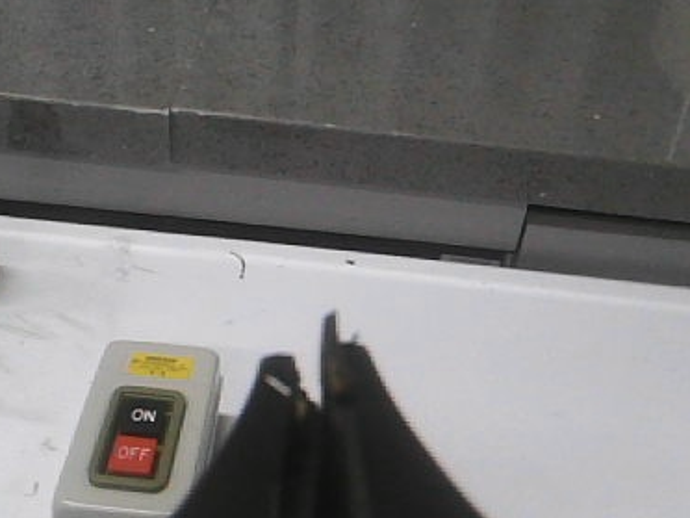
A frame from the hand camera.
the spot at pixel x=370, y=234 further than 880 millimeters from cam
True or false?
False
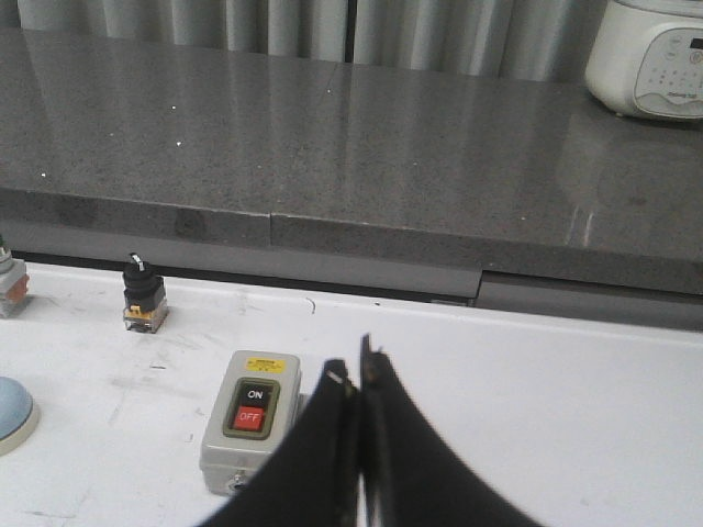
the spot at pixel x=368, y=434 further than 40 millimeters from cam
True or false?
True
